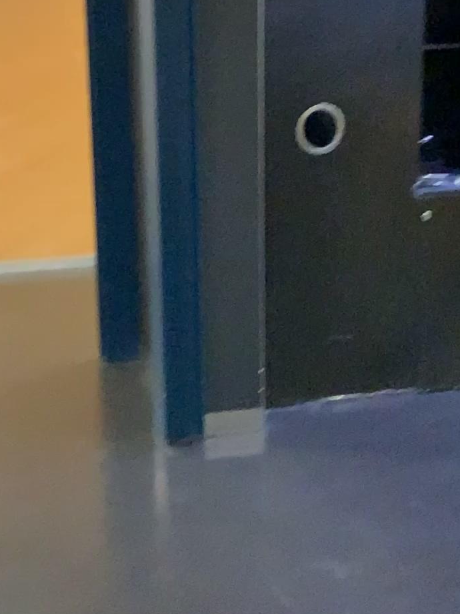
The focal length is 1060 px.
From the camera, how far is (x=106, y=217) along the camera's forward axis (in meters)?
3.82

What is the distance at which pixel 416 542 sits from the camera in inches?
124

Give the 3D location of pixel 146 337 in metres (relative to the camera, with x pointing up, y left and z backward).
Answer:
(-0.11, 0.30, -3.81)

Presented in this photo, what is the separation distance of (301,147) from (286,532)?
1555 millimetres

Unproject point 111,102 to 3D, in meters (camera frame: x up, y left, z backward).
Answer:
(0.73, 0.42, -3.75)

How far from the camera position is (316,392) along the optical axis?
4.38m

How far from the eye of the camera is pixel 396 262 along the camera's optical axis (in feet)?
14.2

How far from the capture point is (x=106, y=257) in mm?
3818

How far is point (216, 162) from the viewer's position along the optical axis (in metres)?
3.78

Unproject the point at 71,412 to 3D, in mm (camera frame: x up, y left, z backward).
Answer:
(-439, 658, -4379)

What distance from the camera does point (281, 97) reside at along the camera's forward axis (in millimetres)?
4028

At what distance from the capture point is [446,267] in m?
4.42

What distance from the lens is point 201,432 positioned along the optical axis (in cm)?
395
